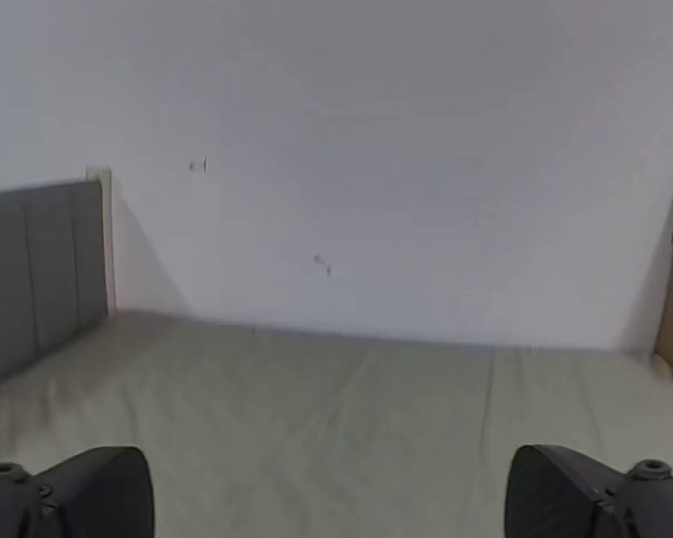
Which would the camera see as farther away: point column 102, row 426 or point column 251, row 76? That's point column 251, row 76.
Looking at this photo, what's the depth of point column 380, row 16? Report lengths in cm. Depth: 101.2 cm.
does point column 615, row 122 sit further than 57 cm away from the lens Yep
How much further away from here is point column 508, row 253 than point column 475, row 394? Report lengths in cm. by 22.7 cm
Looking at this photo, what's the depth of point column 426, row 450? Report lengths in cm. Maybe 70.5 cm.
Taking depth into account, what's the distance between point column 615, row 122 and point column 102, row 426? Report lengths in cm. Straight line: 128.0 cm.
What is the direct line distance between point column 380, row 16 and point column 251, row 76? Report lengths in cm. The distance is about 34.7 cm.
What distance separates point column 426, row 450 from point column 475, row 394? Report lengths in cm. I'd say 22.8 cm.
